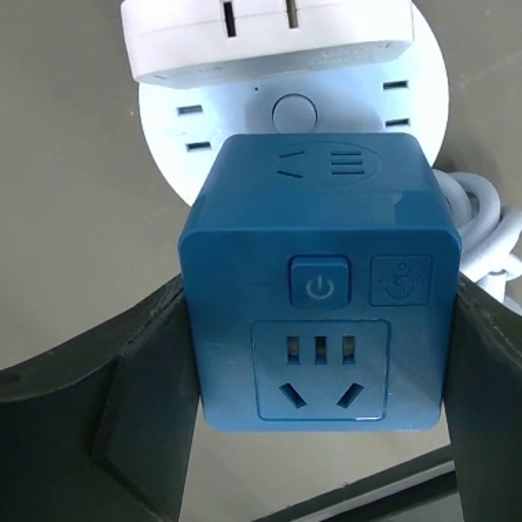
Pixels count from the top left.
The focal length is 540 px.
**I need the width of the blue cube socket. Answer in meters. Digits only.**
0.058

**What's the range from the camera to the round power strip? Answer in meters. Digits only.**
0.177

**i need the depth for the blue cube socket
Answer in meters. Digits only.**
0.115

